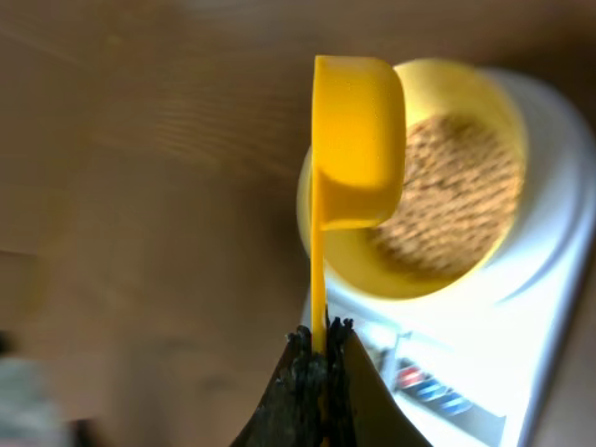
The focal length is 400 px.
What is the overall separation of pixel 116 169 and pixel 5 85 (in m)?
0.274

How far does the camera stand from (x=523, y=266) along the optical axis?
0.620ft

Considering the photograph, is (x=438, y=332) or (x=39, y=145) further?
(x=39, y=145)

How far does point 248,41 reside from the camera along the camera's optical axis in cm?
46.2

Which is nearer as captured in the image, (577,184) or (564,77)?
(577,184)

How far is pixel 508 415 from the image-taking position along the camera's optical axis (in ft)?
0.637

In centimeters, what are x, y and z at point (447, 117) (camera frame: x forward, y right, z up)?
(21.3, 8.1, 5.7)

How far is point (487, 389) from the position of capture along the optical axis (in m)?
0.202

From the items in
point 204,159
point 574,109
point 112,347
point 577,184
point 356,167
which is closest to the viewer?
point 356,167

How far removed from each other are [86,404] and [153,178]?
323 mm

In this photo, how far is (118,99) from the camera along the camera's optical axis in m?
0.712

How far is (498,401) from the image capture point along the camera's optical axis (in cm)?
19.8

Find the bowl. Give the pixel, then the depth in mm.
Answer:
(492, 96), 172 mm

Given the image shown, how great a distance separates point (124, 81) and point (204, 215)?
40.6 cm

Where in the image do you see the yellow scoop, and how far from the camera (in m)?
(352, 142), 0.119 m

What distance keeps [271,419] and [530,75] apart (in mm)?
257

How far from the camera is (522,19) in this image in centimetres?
24.8

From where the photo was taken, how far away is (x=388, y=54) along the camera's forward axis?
317mm

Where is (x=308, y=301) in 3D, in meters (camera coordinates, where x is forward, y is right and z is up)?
(0.322, 0.009, -0.062)
